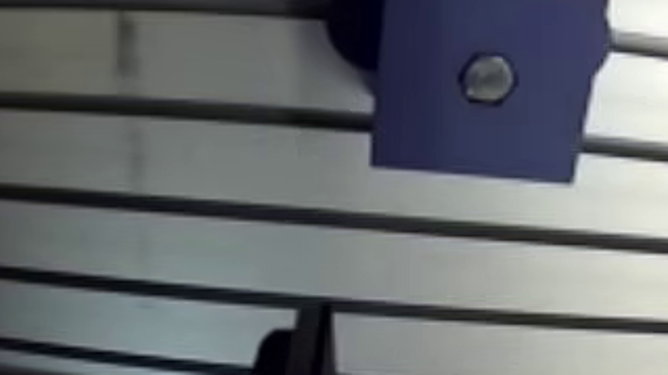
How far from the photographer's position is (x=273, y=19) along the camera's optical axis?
13.21 inches

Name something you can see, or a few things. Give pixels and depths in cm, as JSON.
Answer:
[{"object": "slotted table", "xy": [135, 265], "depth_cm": 39.8}, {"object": "blue block", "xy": [428, 118], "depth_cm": 27.6}]

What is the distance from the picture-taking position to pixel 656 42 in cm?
33.2

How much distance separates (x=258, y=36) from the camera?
340 mm

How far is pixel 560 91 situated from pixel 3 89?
250mm

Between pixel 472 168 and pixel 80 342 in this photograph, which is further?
pixel 80 342

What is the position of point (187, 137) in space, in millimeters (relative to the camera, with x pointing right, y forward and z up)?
(-67, 364, 23)

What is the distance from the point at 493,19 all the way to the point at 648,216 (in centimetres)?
16.2

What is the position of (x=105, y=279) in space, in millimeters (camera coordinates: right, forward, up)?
(-121, 411, -48)

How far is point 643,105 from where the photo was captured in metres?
0.34

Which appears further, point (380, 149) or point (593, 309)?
point (593, 309)

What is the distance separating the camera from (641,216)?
367 millimetres

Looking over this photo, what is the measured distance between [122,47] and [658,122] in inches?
9.54

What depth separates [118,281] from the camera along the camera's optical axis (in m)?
0.41

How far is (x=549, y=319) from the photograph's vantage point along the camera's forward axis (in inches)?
15.85

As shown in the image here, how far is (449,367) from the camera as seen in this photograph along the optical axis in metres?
0.42

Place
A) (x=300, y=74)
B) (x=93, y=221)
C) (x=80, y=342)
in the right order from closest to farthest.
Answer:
(x=300, y=74)
(x=93, y=221)
(x=80, y=342)

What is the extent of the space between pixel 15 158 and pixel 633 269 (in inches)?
12.25
